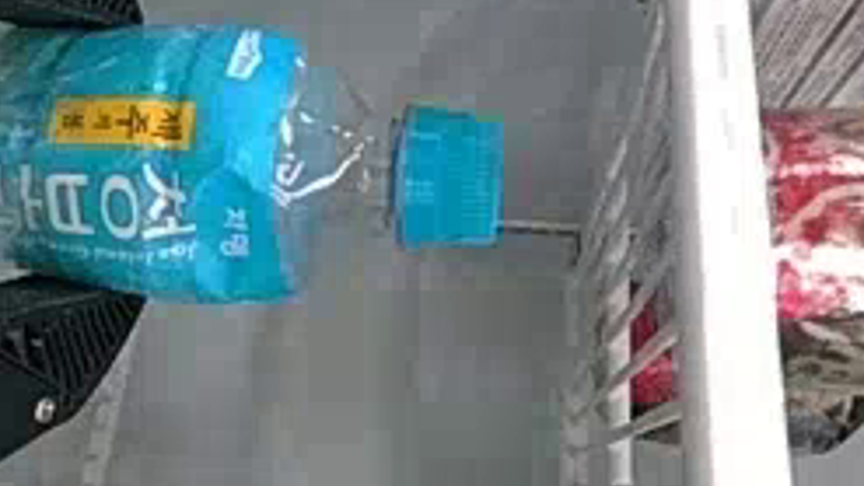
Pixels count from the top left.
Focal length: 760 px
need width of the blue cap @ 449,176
0.026 m
